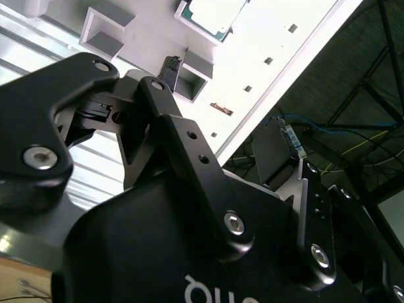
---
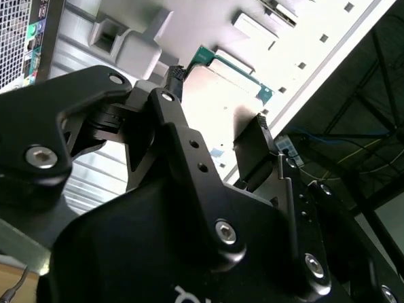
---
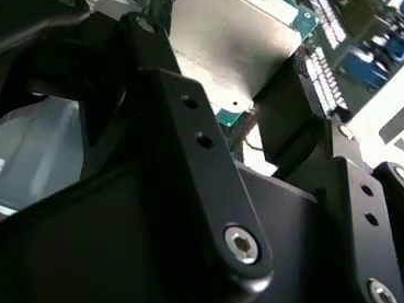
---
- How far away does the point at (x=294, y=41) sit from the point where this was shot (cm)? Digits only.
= 14
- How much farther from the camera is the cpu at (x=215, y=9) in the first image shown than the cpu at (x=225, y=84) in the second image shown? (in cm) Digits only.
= 10
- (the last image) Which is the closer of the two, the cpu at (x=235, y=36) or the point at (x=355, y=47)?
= cpu at (x=235, y=36)
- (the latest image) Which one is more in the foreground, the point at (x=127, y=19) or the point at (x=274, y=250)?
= point at (x=274, y=250)
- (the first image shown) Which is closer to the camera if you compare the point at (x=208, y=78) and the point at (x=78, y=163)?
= point at (x=208, y=78)
